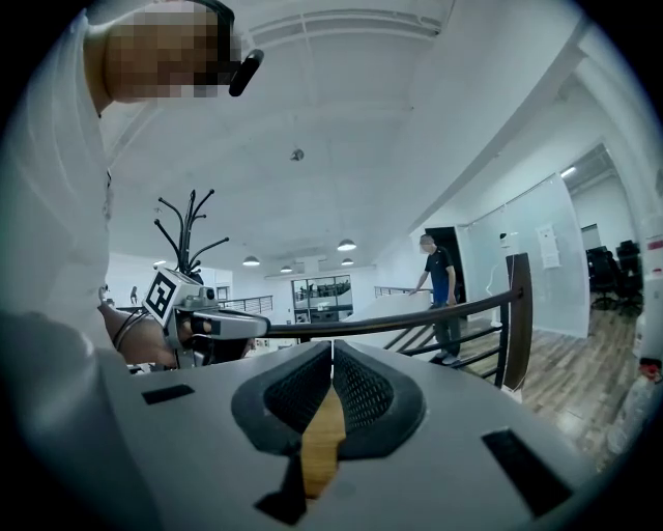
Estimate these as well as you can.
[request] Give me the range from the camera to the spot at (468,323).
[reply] about 2.916 m
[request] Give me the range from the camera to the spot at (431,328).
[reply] about 2.173 m
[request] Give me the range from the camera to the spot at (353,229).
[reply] about 5.577 m
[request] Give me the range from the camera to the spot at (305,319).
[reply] about 6.708 m
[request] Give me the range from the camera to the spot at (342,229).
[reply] about 5.499 m
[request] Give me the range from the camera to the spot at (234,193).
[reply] about 3.123 m
